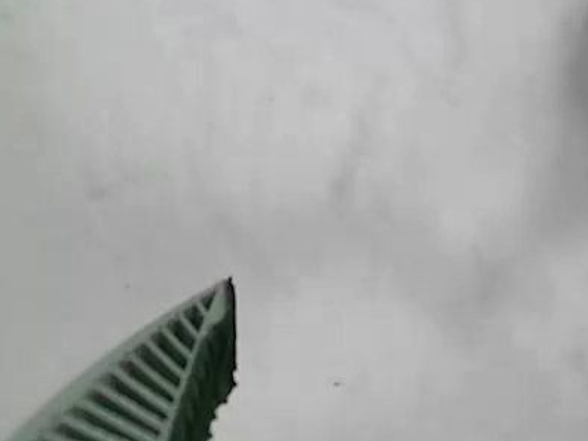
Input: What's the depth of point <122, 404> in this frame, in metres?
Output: Close to 0.090 m.
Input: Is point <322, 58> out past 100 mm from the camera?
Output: Yep.
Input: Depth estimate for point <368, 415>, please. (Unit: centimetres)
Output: Roughly 17.1 cm from the viewpoint.
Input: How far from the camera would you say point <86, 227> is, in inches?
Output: It's roughly 7.1 in from the lens.
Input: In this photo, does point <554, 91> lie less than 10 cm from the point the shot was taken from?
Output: Nope.
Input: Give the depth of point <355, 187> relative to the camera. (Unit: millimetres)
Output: The camera is 175 mm from point <355, 187>.
